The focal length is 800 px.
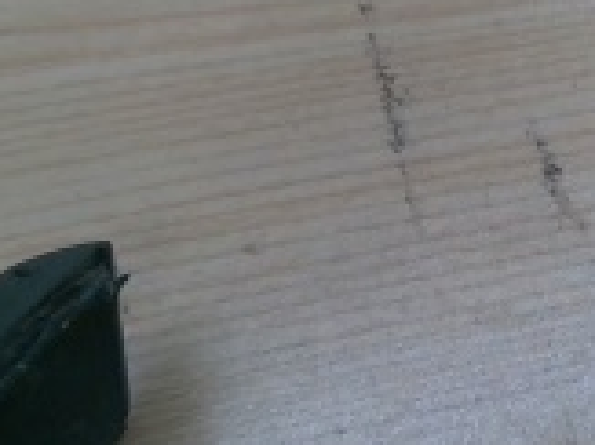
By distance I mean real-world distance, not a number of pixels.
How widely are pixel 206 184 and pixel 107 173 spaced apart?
1.5 centimetres

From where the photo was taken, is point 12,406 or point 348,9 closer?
point 12,406

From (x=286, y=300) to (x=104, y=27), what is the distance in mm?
59

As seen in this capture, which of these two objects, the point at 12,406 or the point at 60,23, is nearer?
the point at 12,406

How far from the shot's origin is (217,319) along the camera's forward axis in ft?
0.365

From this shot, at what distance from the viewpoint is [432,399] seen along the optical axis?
0.102 m

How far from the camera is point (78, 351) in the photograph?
0.263 ft

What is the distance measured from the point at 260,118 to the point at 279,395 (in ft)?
0.145

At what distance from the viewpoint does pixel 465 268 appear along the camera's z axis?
0.360 ft

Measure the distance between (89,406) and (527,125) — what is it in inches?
2.94

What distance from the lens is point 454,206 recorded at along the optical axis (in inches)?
4.50

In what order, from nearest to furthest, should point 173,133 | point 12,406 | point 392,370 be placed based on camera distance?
point 12,406 < point 392,370 < point 173,133

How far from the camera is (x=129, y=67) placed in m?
0.133

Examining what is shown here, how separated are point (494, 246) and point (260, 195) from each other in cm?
3.5

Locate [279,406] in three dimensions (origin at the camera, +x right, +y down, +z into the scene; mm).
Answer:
(-2, 24, 105)

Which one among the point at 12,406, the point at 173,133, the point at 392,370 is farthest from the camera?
the point at 173,133

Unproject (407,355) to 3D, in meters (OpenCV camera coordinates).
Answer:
(0.015, 0.018, 0.105)

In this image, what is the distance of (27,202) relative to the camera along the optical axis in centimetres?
12.4

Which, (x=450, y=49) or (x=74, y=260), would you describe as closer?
(x=74, y=260)

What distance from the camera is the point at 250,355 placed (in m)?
0.108

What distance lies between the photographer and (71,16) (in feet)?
0.457

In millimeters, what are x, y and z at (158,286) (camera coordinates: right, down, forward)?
(-19, 9, 115)

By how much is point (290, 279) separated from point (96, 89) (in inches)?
1.84
